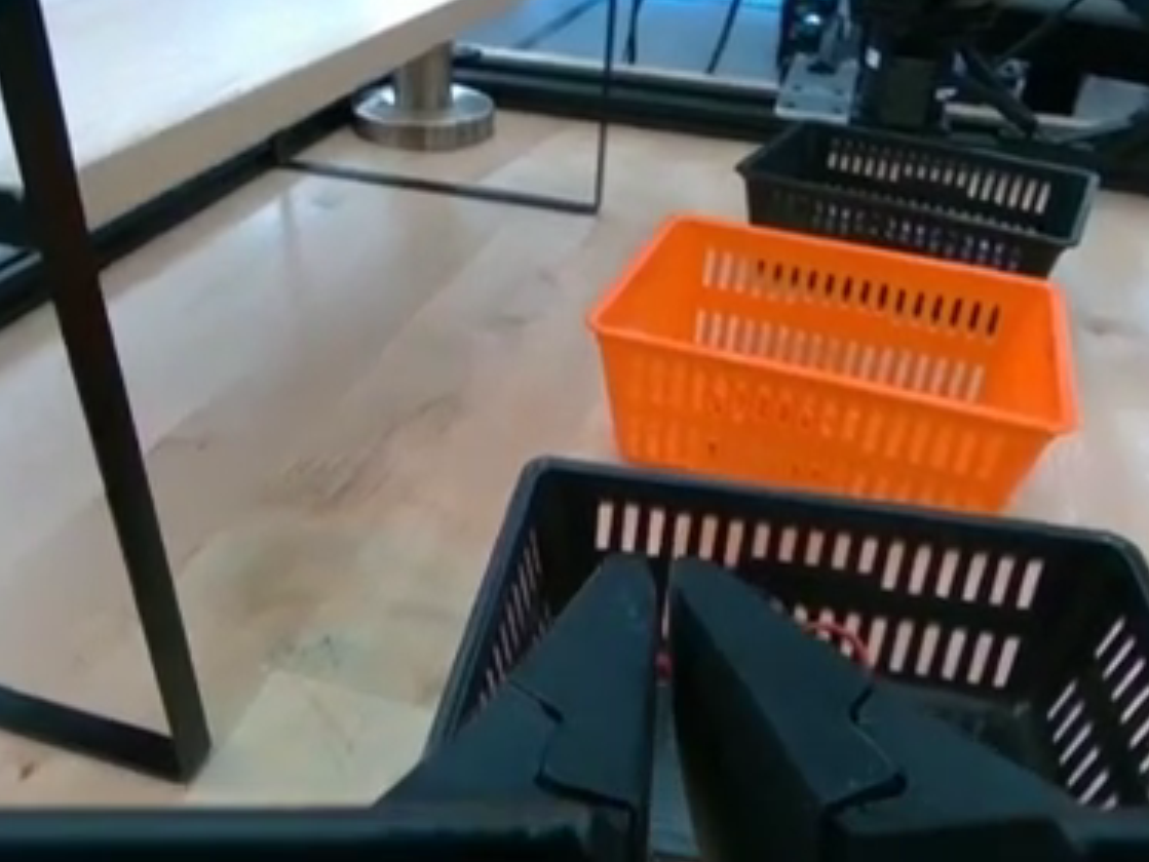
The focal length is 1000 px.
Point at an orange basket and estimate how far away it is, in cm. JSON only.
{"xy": [750, 315], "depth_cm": 41.4}
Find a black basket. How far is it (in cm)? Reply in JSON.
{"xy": [879, 204], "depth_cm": 46.3}
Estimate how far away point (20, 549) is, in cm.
31.1
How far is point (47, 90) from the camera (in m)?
0.159
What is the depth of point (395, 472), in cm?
35.5
